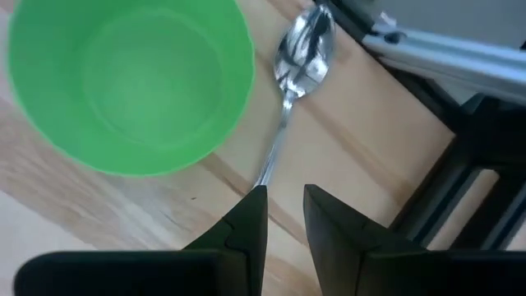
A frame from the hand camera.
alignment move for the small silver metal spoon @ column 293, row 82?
0.009 meters right / 0.037 meters up.
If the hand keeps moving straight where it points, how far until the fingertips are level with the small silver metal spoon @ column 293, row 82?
0.087 meters.
